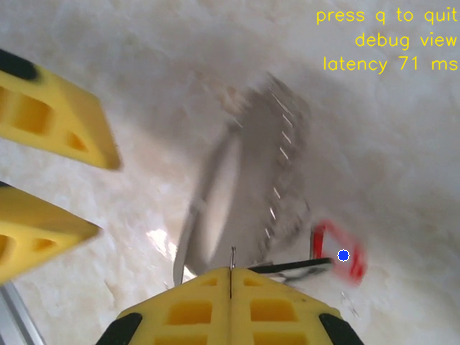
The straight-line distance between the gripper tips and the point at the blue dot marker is 5 inches.
